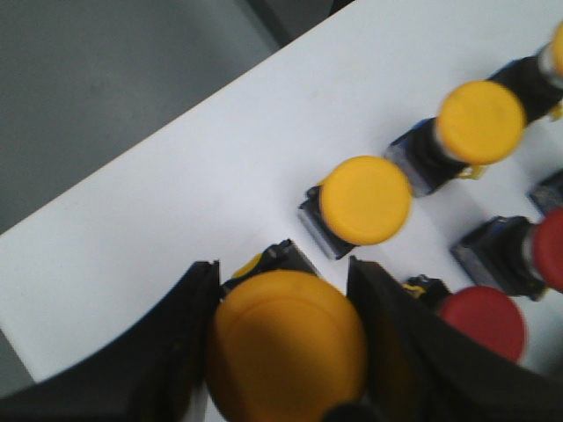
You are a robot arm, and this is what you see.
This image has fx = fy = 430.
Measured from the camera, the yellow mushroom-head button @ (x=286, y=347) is 98 mm away.
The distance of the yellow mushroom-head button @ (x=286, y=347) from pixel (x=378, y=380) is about 22 mm.
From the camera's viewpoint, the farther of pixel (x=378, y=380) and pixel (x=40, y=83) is pixel (x=40, y=83).
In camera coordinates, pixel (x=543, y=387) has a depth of 65 mm.
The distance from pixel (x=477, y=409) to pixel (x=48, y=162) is 1126 mm.
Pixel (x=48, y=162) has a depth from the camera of 1022 mm.
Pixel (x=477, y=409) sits 60 mm from the camera.
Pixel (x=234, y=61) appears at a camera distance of 1096 mm.
